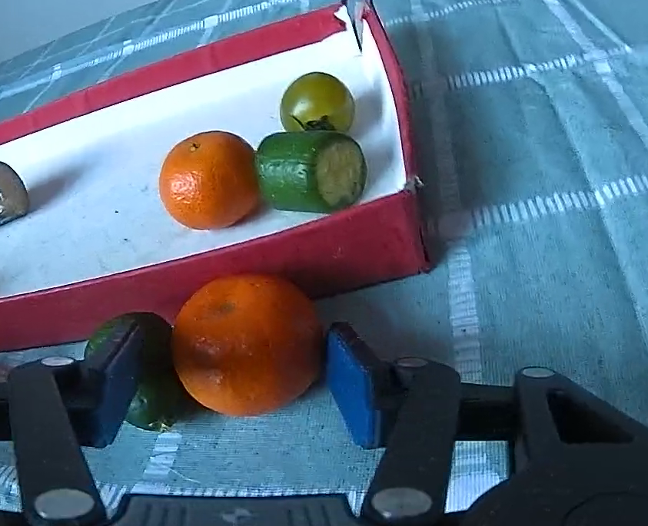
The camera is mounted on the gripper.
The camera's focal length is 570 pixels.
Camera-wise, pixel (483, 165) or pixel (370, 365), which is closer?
pixel (370, 365)
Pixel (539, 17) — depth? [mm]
301
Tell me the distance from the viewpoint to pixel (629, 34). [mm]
260
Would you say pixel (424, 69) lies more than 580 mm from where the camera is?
No.
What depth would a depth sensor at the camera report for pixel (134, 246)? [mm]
244
